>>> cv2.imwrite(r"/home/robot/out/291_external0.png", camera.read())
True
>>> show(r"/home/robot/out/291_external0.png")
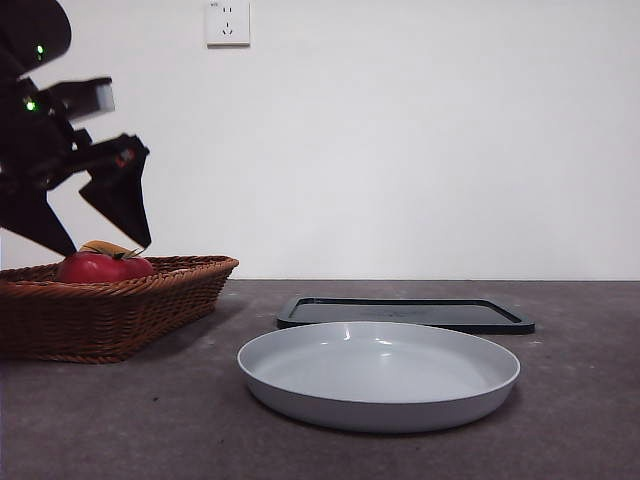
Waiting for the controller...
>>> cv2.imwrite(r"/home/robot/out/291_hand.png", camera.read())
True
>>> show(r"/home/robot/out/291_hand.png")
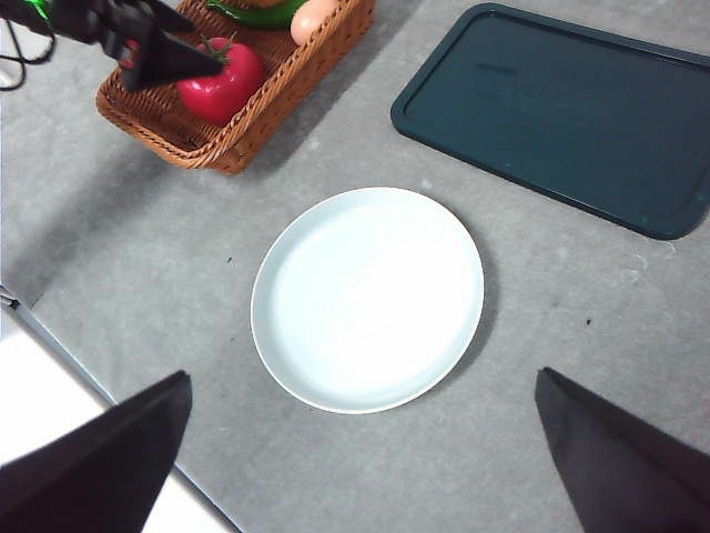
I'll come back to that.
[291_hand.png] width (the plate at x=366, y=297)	7.4 inches
